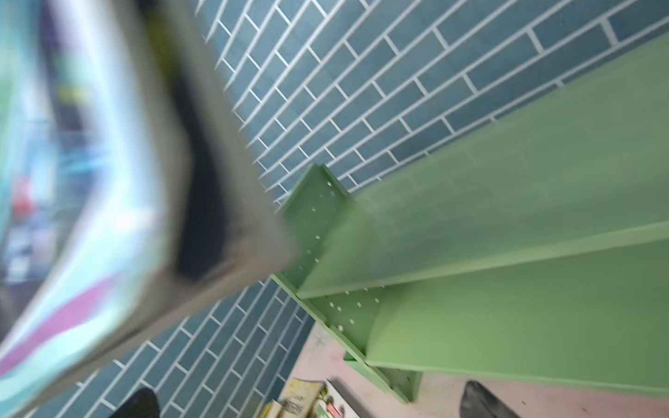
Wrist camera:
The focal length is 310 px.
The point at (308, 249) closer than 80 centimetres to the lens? Yes
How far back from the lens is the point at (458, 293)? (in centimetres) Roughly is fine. I'd estimate 44 centimetres.
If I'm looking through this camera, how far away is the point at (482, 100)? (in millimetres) Approximately 539 millimetres.
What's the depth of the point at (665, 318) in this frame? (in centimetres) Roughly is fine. Maybe 28 centimetres.
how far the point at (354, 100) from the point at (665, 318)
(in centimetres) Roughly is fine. They're about 50 centimetres apart.
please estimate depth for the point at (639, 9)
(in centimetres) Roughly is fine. Looks like 41 centimetres.
